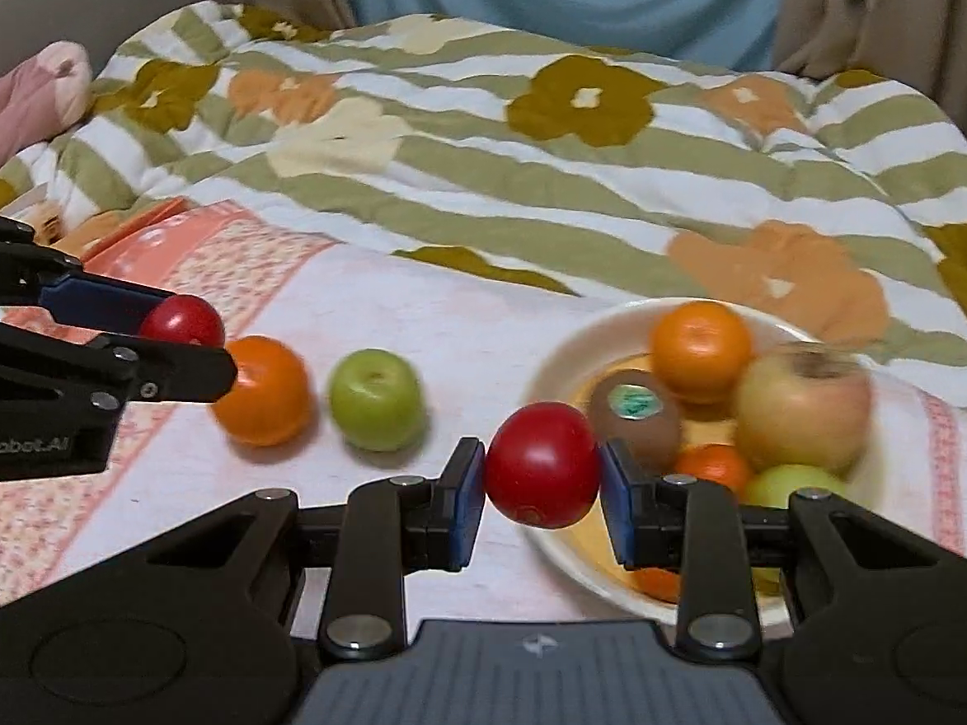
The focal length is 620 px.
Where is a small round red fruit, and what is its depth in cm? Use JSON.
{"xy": [544, 468], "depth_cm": 13.3}
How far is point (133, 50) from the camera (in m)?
1.067
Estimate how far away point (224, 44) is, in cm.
117.8
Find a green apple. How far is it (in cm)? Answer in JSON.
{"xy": [374, 393], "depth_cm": 29.6}
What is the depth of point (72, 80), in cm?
82.9
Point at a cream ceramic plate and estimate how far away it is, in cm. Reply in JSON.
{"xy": [612, 341], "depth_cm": 35.4}
